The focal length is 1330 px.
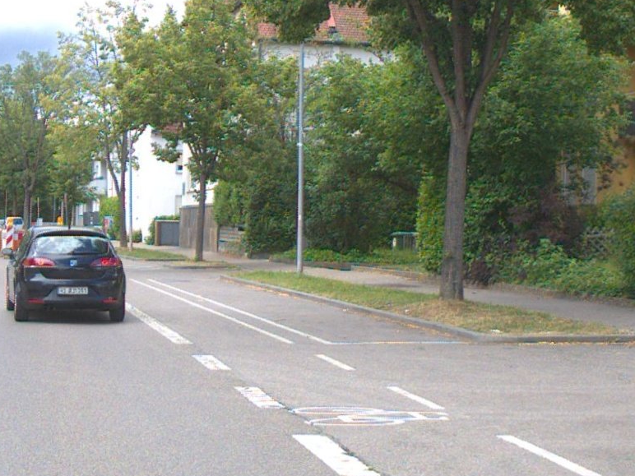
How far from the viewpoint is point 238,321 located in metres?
21.4

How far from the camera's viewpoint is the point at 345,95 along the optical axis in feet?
102

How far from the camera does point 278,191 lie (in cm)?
5260

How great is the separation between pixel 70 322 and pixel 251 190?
32.4 m

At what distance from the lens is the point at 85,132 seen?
6372 cm

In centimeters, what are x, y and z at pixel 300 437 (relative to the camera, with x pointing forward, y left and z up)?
(972, 12, -139)

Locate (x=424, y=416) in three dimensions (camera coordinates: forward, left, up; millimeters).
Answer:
(11023, -859, -1390)

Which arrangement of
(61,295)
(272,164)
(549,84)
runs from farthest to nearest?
(272,164) → (549,84) → (61,295)

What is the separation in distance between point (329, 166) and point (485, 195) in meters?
9.45

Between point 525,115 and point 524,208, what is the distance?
6.16ft

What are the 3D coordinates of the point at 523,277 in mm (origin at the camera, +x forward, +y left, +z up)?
(27666, -4161, -769)

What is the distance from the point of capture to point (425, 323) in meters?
20.2

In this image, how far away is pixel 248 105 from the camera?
4322 centimetres

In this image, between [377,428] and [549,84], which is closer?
[377,428]

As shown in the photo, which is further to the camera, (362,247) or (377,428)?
(362,247)

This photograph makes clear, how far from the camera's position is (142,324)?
66.7ft

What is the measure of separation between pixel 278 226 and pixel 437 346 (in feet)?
116

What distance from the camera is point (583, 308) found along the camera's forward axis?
22.5 metres

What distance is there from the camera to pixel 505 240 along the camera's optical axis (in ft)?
94.4

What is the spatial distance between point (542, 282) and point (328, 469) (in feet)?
62.4

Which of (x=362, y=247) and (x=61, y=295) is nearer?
(x=61, y=295)

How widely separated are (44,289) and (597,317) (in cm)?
835

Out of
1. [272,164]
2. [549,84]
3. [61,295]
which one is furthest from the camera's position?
[272,164]
